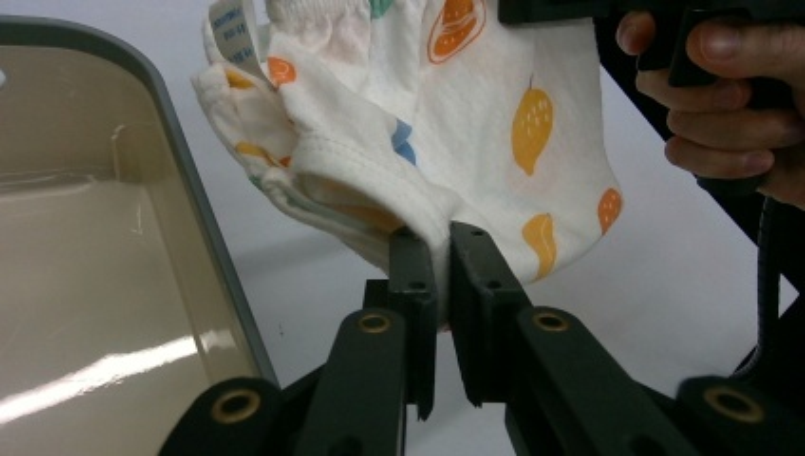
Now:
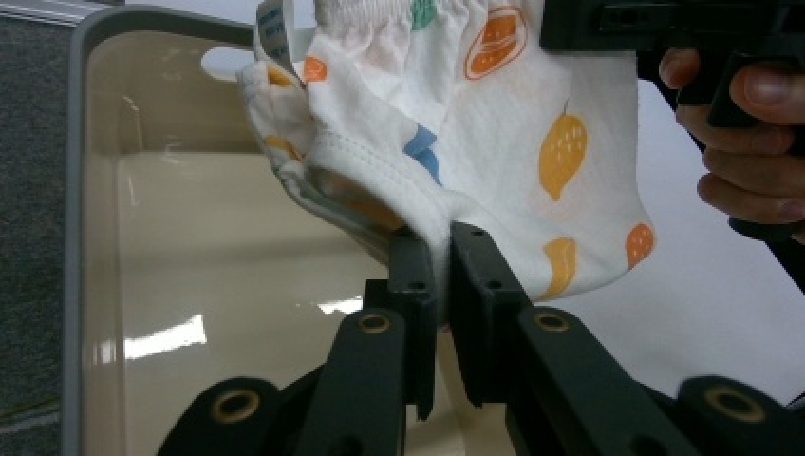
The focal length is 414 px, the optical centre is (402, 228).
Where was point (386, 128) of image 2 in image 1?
moved
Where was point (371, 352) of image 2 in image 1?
on the gripper
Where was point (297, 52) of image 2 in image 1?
moved
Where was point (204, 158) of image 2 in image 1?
out of view
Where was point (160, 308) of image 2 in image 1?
out of view
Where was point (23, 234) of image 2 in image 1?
out of view
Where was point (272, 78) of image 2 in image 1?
moved
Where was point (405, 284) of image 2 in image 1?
on the gripper
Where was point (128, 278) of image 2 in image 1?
out of view
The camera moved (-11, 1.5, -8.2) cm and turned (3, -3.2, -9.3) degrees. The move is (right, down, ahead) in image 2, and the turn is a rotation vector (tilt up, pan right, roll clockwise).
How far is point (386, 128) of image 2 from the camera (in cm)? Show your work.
In image 1: it moved, so can't triangulate
Depth ≈ 9.6 cm
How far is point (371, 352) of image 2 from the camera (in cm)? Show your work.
In image 1: it moves with the camera, so can't triangulate
Depth ≈ 6.2 cm
